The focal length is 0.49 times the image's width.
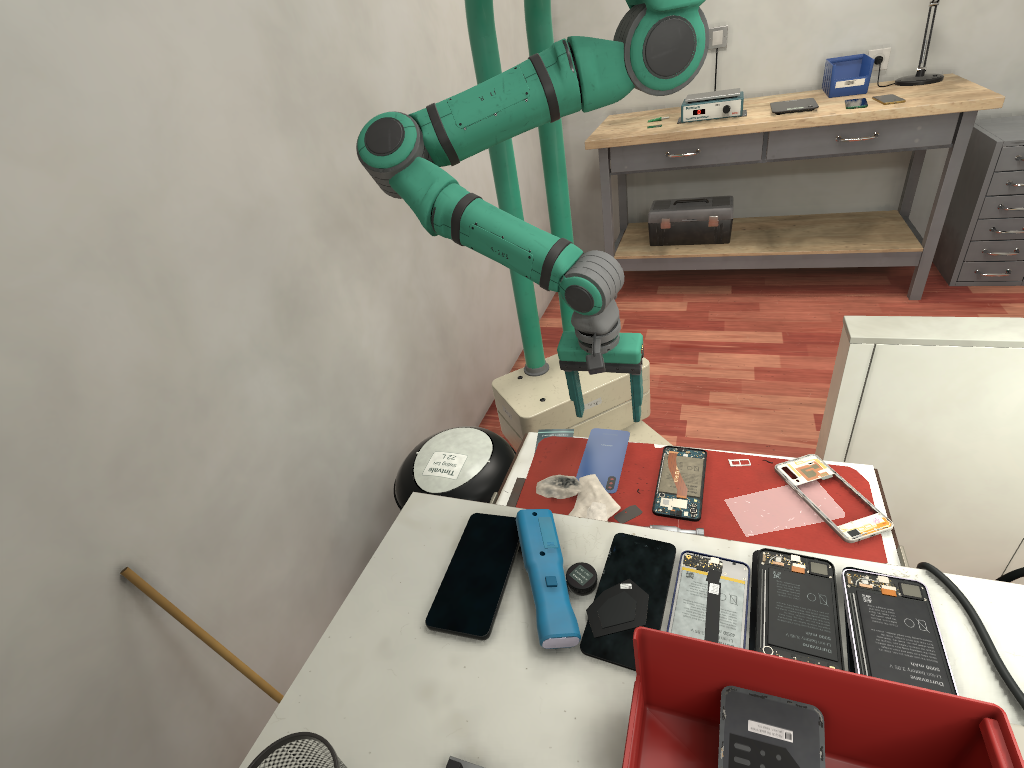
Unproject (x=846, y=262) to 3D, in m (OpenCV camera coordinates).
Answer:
(1.509, -0.548, 2.368)

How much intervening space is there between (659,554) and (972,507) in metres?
1.017

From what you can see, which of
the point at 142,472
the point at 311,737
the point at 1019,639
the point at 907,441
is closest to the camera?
the point at 311,737

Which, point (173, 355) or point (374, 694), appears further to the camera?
point (173, 355)

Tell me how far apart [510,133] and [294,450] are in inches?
32.05

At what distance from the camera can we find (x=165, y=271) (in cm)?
88.4

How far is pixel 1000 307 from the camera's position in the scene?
2.211 meters

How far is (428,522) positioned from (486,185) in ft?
5.430

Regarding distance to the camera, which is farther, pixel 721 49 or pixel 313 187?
pixel 721 49

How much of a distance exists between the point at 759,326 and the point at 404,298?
1.666 meters

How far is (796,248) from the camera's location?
7.963 ft

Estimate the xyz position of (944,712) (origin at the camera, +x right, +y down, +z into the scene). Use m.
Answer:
(0.295, 0.224, 0.358)

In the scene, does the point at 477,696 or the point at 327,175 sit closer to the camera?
the point at 477,696

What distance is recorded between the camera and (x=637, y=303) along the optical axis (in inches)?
108.64

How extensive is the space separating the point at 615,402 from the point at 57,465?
1.256 meters

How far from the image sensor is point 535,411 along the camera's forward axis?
1456 millimetres

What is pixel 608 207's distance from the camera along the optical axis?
8.395 feet

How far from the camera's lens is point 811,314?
2.402 meters

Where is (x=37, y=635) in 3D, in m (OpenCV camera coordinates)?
(-0.671, 0.356, 0.743)

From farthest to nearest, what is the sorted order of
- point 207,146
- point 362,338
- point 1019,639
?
point 362,338
point 207,146
point 1019,639

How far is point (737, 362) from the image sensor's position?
2.194m

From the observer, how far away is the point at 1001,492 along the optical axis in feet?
3.681

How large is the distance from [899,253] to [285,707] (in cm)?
273.9
